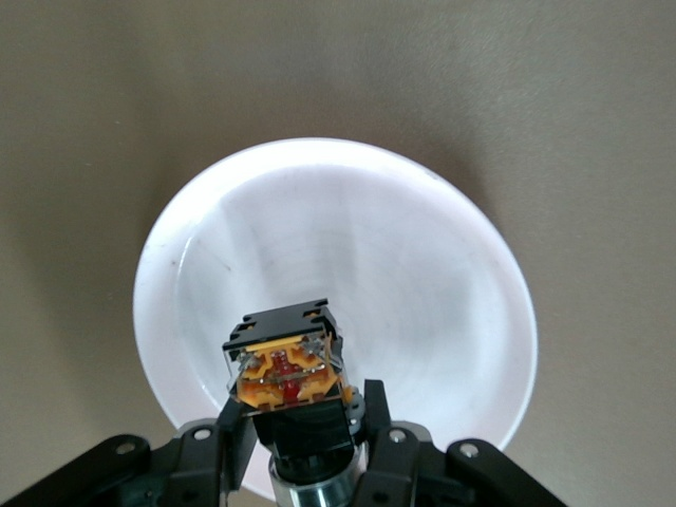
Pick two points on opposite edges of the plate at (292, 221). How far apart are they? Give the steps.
Physical size ≈ 17.8 cm
Edge pixels: (136, 273), (531, 305)
Size in the image = √((531 − 136)² + (305 − 273)²) = 396 px
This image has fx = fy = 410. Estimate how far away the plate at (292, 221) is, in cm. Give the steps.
Depth = focal length × physical size ÷ size in the image = 410 × 17.8 ÷ 396 = 18.4 cm
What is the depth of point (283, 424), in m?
0.13
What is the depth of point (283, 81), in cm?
17.4
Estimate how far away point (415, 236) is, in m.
0.17
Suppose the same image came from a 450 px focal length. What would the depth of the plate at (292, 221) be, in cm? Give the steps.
Depth = focal length × physical size ÷ size in the image = 450 × 17.8 ÷ 396 = 20.2 cm
